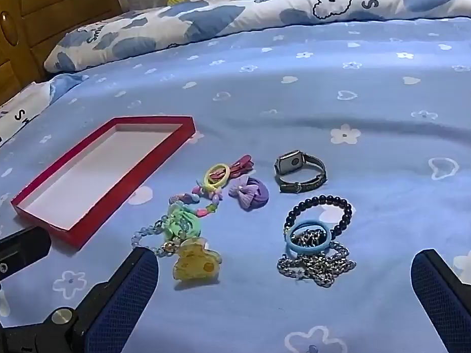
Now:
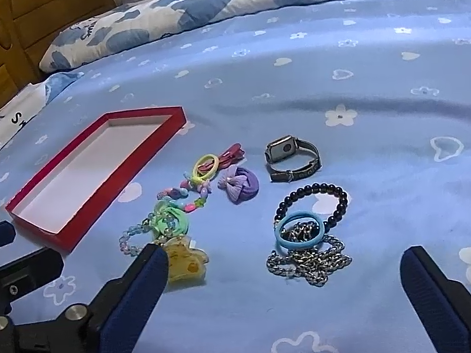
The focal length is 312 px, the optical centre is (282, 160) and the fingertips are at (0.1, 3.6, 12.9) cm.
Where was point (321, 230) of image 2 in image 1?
[328, 237]
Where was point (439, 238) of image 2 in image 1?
[440, 246]
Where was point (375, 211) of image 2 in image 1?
[378, 221]
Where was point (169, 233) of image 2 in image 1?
[182, 235]
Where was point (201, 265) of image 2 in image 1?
[216, 265]
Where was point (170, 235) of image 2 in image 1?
[183, 236]
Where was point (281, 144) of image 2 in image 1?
[290, 158]
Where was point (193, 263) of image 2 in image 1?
[209, 263]
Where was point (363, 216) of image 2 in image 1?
[367, 226]
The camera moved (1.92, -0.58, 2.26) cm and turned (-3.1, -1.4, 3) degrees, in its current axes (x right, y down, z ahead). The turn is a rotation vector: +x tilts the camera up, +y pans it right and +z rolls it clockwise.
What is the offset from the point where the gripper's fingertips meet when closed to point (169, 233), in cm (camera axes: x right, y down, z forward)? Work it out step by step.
In image 1: (182, 235)
Lens distortion: too large to triangulate
Depth by eye ≈ 27.4 cm
Right of the camera ≈ -10.6 cm
Down from the camera ≈ 6.8 cm
Offset = (right, down, depth) - fingertips = (-10.6, 6.8, 27.4) - (0.1, 3.6, 12.9) = (-10.7, 3.2, 14.5) cm
If I closed now, would that point be between the fingertips? no
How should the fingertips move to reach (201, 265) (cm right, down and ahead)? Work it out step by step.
In image 1: (216, 265)
Lens distortion: small
With the camera's turn undone = (216, 265) rotated by (3.1, 1.4, -3) degrees = (230, 249)
Parallax in x = 230 - 201 = 29 px
Pixels from centre = 230 - 282 = -52 px
Depth = (focal length · move right - pixels from centre · move ahead) / parallax = (312 · 1.92 - (-52) · 2.26) / 29 = (599.04 - (-117.52)) / 29 = 716.56 / 29 = 24.7 cm
Right of the camera ≈ -6.8 cm
Down from the camera ≈ 8.8 cm
Offset = (right, down, depth) - fingertips = (-6.8, 8.8, 24.7) - (0.1, 3.6, 12.9) = (-6.9, 5.2, 11.8) cm
If I closed now, would that point be between the fingertips? no
